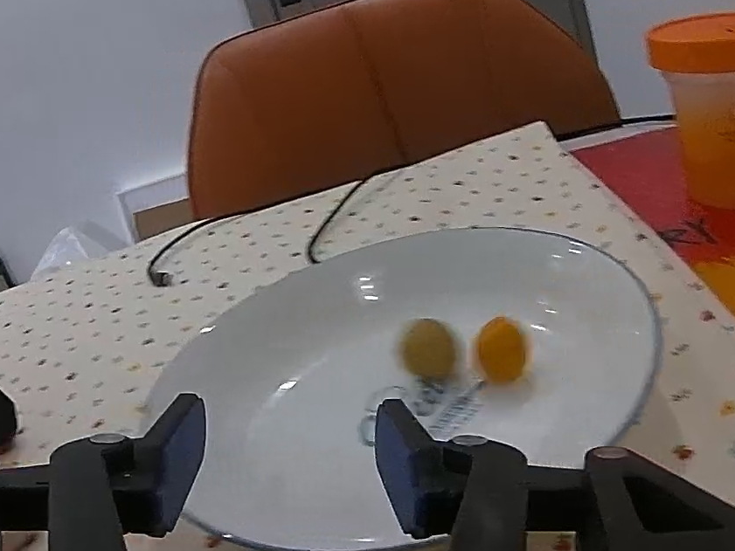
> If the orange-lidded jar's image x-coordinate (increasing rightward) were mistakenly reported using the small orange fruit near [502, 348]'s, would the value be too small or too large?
Too small
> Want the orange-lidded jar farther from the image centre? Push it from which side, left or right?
Left
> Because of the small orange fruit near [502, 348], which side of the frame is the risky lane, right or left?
Right
